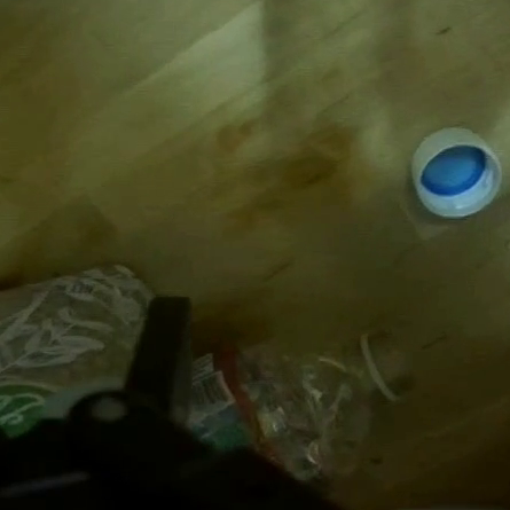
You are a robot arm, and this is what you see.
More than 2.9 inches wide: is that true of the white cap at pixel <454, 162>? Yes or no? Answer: no
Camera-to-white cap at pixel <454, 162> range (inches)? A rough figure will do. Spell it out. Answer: twelve inches
